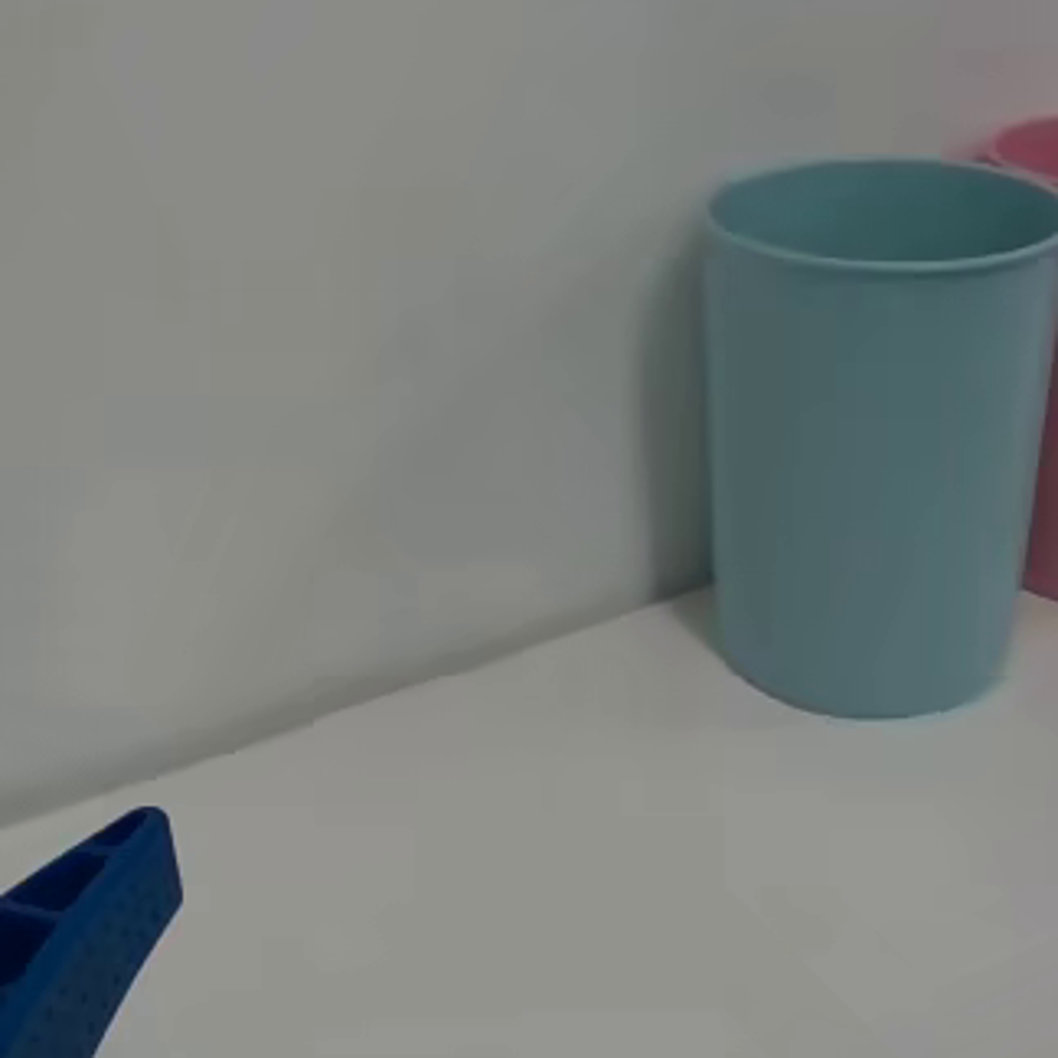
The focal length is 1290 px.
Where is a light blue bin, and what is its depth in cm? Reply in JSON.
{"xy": [876, 390], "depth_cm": 52.5}
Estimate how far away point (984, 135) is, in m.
0.672
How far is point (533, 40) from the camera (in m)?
0.537
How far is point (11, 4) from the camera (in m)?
0.444
